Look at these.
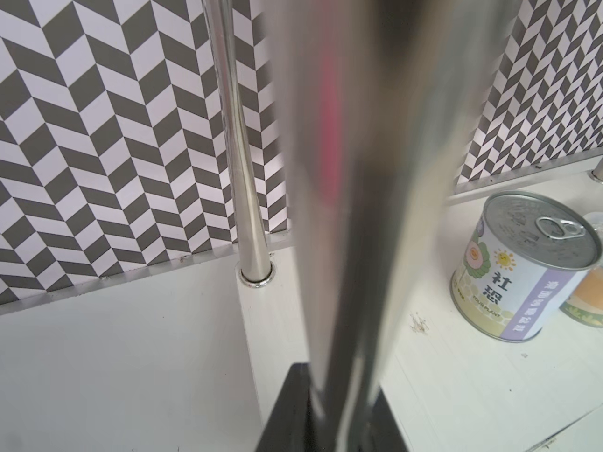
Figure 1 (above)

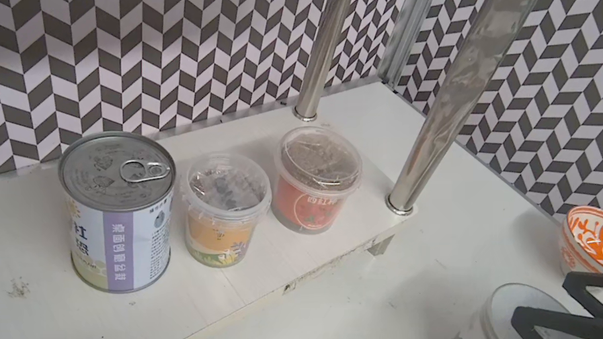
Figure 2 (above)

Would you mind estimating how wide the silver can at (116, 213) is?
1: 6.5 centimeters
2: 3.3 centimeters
1
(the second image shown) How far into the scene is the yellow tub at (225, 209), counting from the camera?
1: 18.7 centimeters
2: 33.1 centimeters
2
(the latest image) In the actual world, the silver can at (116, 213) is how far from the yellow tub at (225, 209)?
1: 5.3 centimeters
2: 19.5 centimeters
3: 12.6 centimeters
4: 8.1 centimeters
4
